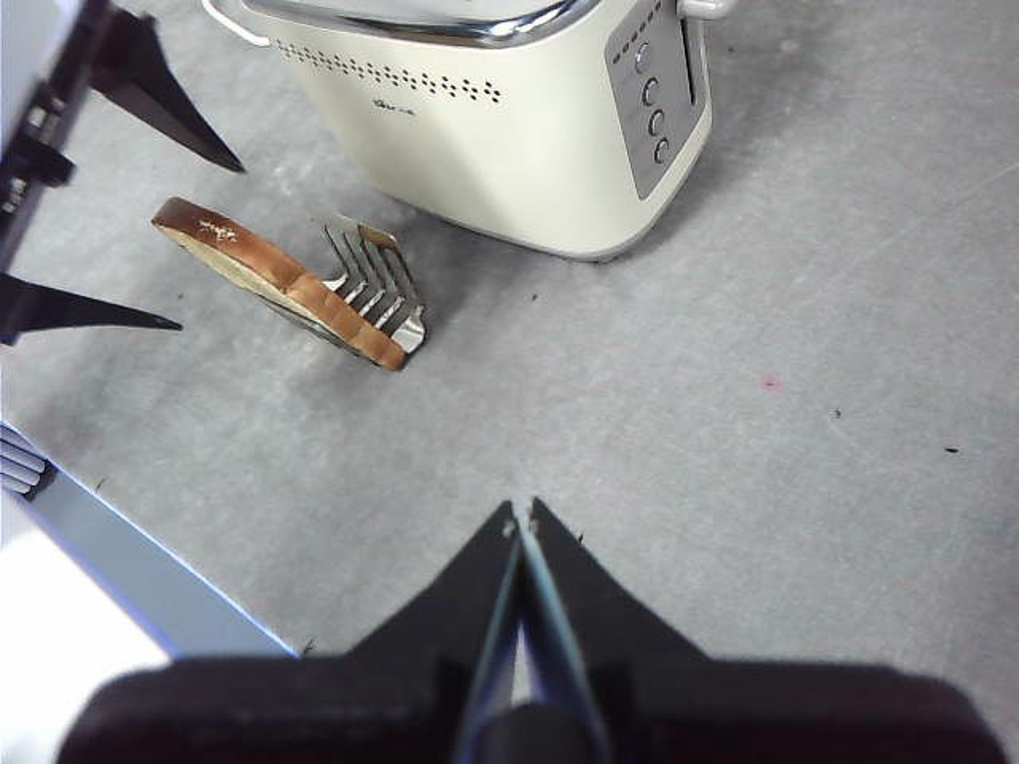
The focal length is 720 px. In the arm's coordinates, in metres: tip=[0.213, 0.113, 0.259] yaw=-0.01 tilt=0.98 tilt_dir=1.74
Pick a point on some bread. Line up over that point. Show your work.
Bread: at (225, 245)
Going straight down, the gripper lands at: (656, 740)
Gap right in the image: about -0.182 m
Gap up in the image: about 0.208 m
Image right, in the arm's axes = (cos(yaw), sin(yaw)) = (cos(-0.01), sin(-0.01)) = (1.000, -0.010)
Image up, in the arm's axes = (-sin(yaw), cos(yaw)) = (0.010, 1.000)
Move = gap right * image right + gap up * image up = -0.182 * (1.000, -0.010) + 0.208 * (0.010, 1.000) = (-0.180, 0.210) m
New position = tip + move = (0.213, 0.113) + (-0.180, 0.210) = (0.033, 0.323) m
Length of the move = sqrt((-0.180)^2 + 0.210^2) = 0.277 m
Lined up before moving (within 0.02 m)? 0.277 >= 0.02, so no
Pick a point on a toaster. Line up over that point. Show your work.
Toaster: at (543, 123)
Going straight down, the gripper lands at: (656, 740)
Gap right in the image: about -0.020 m
Gap up in the image: about 0.258 m
Image right, in the arm's axes = (cos(yaw), sin(yaw)) = (cos(-0.01), sin(-0.01)) = (1.000, -0.010)
Image up, in the arm's axes = (-sin(yaw), cos(yaw)) = (0.010, 1.000)
Move = gap right * image right + gap up * image up = -0.020 * (1.000, -0.010) + 0.258 * (0.010, 1.000) = (-0.017, 0.258) m
New position = tip + move = (0.213, 0.113) + (-0.017, 0.258) = (0.196, 0.371) m
Length of the move = sqrt((-0.017)^2 + 0.258^2) = 0.259 m
Lined up before moving (within 0.02 m)? 0.259 >= 0.02, so no
